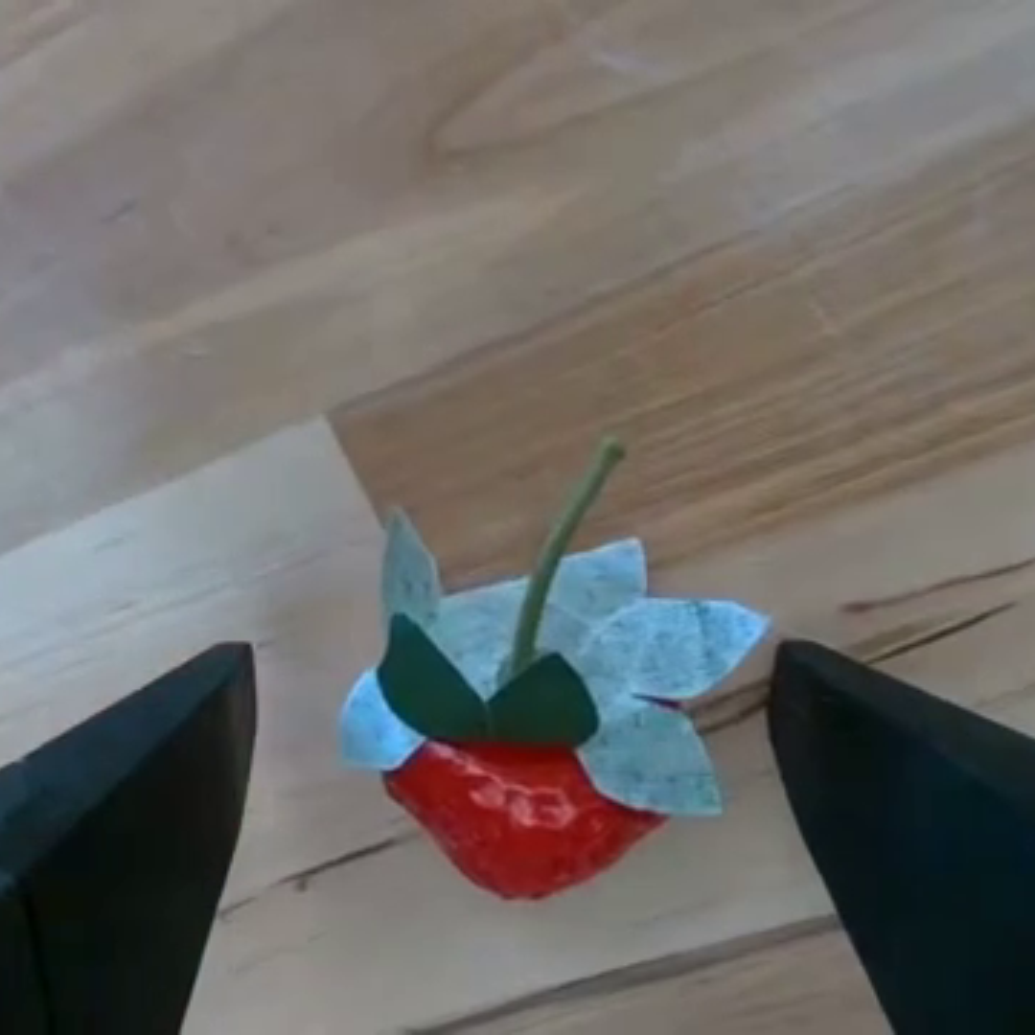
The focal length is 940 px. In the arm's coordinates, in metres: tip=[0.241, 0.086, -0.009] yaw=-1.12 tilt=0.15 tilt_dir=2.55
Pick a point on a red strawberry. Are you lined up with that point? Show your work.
Red strawberry: pixel (504, 800)
Where the gripper would land: (512, 680)
Gap right in the image ≈ 0.000 m
Gap up in the image ≈ 0.000 m
Image right, in the arm's axes = (cos(yaw), sin(yaw)) = (cos(-1.12), sin(-1.12)) = (0.436, -0.900)
Image up, in the arm's axes = (-sin(yaw), cos(yaw)) = (0.900, 0.436)
Move = gap right × image right + gap up × image up = 0.000 × (0.436, -0.900) + 0.000 × (0.900, 0.436) = (0.000, 0.000) m
Goal = tip + move = (0.241, 0.086) + (0.000, 0.000) = (0.241, 0.086) m
Length of the move = √(0.000² + 0.000²) = 0.000 m
Lined up (within 0.02 m)? 0.000 < 0.02, so yes
